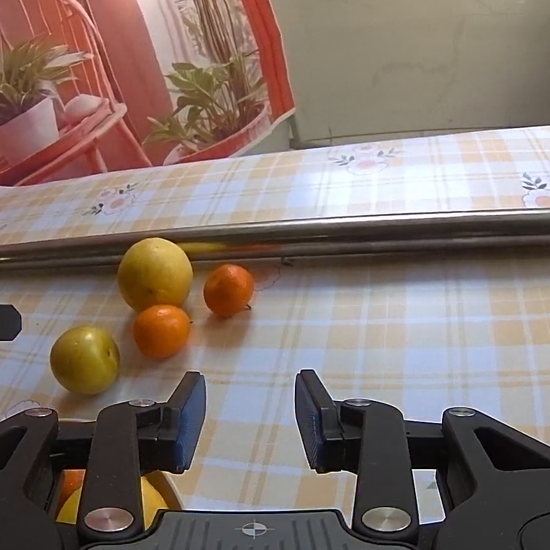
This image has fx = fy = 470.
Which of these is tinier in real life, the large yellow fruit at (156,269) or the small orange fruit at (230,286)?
The small orange fruit
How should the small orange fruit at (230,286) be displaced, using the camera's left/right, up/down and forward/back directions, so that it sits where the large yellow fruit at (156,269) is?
Left by 5.1 cm, up by 1.1 cm and forward by 0.4 cm
